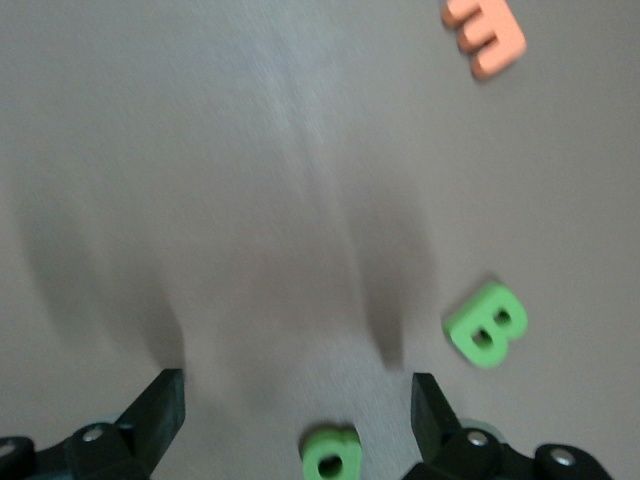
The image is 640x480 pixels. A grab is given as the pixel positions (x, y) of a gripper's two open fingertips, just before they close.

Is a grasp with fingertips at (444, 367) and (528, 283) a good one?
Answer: Yes

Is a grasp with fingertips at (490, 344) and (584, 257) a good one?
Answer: No

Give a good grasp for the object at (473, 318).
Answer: [[453, 286], [518, 364]]

